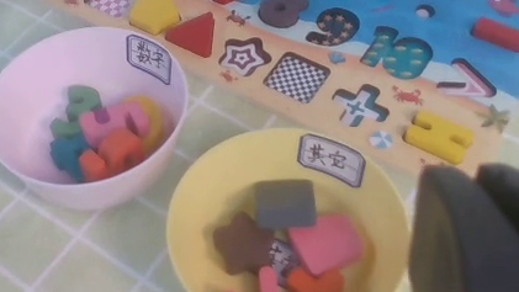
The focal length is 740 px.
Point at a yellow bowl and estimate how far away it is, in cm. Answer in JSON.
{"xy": [351, 185], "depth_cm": 40.6}
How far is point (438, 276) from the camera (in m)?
0.104
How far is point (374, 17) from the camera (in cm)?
51.8
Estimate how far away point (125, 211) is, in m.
0.436
